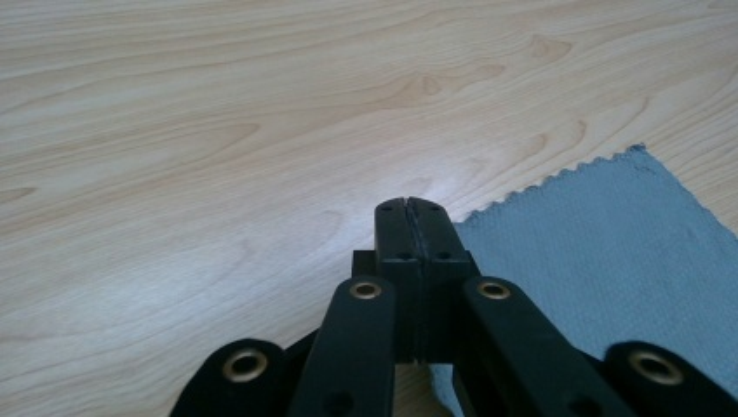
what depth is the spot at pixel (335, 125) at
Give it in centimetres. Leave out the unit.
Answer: 20.3
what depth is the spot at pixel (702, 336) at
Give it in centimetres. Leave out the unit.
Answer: 17.5
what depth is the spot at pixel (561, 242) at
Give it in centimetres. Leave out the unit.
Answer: 18.9
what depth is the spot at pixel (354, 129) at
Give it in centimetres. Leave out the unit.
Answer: 20.4
